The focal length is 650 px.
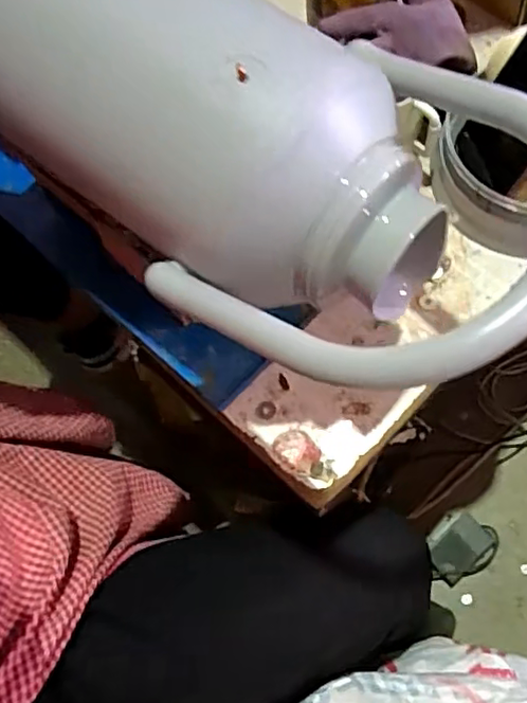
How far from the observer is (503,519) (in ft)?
3.51

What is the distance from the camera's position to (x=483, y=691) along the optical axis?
58.6 centimetres

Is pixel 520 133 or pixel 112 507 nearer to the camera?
pixel 520 133

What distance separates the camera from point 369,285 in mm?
343

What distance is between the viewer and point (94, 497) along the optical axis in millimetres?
634

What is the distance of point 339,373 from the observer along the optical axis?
296 millimetres

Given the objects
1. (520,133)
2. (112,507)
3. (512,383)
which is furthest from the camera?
(512,383)

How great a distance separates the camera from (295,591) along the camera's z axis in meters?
0.56

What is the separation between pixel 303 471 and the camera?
0.48 meters

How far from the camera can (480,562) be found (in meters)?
1.04

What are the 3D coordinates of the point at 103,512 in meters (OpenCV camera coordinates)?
(-0.146, 0.152, 0.627)

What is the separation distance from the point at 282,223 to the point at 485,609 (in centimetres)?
91.5

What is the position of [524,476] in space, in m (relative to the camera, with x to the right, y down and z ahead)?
(0.457, 0.220, 1.087)

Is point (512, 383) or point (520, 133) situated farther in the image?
point (512, 383)

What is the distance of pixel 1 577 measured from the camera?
0.51 m

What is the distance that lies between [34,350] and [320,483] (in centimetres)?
100.5

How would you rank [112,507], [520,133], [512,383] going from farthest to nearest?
[512,383] > [112,507] > [520,133]

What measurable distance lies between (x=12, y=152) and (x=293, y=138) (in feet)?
1.24

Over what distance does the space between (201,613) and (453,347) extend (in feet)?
1.27

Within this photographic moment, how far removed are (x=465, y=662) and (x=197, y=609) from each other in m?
0.32

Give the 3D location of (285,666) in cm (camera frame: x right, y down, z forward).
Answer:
(2.1, 27.2, 56.0)

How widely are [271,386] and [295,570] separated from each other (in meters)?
0.18

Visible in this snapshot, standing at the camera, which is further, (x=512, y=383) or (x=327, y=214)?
(x=512, y=383)
